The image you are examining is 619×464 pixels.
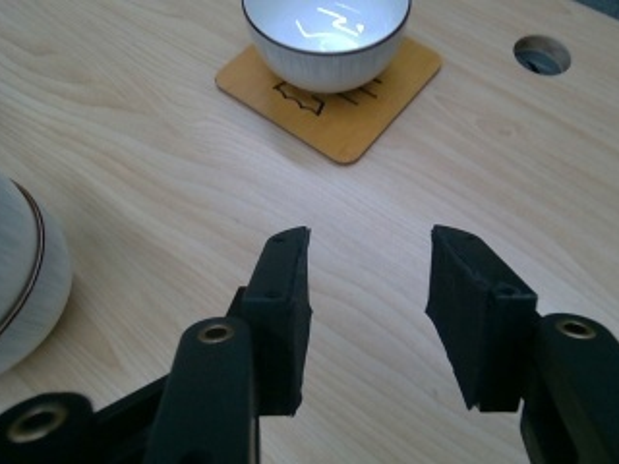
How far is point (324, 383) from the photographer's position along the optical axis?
9.59 inches

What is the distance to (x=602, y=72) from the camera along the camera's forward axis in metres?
0.34

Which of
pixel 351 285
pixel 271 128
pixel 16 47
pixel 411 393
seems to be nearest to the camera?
pixel 411 393

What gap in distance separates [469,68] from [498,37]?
0.05m

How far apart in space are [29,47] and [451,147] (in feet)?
1.19

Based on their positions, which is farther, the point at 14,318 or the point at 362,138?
the point at 362,138

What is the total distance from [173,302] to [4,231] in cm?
10.0

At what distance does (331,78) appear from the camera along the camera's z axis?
0.28 meters

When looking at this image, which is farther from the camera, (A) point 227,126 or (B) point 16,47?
(B) point 16,47

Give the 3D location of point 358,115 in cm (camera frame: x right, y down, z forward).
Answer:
(3.8, -9.0, 32.1)

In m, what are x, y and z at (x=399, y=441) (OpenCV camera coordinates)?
(0.050, 0.116, 0.229)

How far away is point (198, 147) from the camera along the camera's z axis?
318 mm

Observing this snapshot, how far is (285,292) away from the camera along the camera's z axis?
0.07 metres

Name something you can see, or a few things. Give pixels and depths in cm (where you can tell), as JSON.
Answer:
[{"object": "small dark line emblem", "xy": [291, 93]}, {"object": "wooden coaster", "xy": [362, 120], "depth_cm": 31.8}]

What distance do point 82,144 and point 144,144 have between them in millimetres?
46

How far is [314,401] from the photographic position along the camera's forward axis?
240mm

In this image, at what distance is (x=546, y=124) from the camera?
0.32m

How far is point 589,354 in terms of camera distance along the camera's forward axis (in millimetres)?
59
